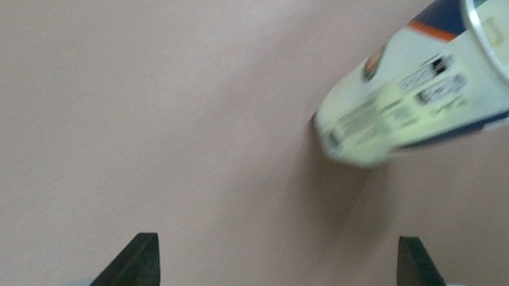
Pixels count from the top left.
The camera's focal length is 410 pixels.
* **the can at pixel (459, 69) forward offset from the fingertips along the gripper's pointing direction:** 3.8 centimetres
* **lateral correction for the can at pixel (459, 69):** Right
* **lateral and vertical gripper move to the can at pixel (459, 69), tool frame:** 8.5 centimetres to the right and 7.7 centimetres up
